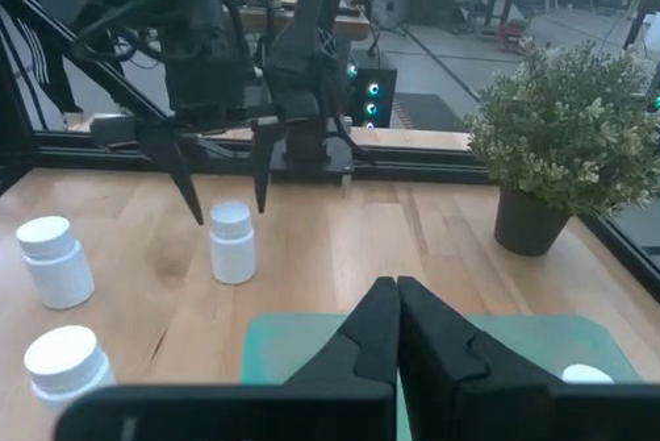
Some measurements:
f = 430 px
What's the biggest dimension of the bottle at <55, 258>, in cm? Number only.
7.6
